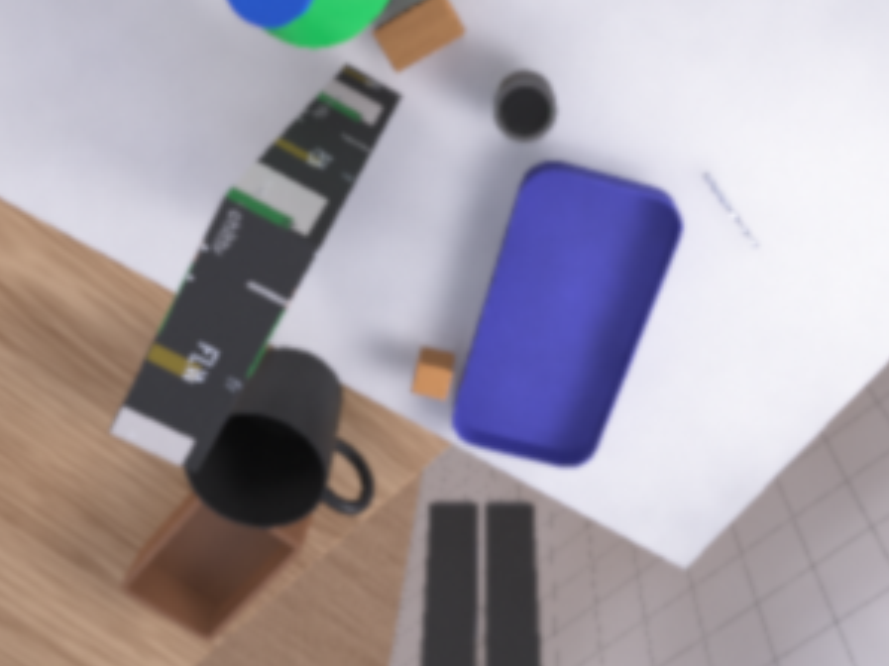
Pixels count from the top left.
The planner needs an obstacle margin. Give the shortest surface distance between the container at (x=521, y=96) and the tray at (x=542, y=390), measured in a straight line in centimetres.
2.2
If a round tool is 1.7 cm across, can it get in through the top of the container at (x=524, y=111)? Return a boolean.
True
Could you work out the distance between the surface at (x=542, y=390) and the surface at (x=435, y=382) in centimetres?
7.8
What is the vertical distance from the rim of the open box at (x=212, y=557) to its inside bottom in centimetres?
3.2
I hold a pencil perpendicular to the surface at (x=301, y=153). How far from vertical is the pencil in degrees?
90
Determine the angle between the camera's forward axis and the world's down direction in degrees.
29
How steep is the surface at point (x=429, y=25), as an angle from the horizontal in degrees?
1
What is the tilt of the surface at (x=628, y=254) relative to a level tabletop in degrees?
0
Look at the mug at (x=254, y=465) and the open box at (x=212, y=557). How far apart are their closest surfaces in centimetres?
3.6
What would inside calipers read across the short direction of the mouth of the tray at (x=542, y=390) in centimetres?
10.1
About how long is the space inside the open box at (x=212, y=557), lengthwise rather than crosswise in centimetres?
12.0
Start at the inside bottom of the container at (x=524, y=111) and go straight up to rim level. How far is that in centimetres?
2.4
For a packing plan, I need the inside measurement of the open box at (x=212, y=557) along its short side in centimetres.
7.4
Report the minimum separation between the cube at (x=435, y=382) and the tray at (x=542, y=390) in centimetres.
0.8
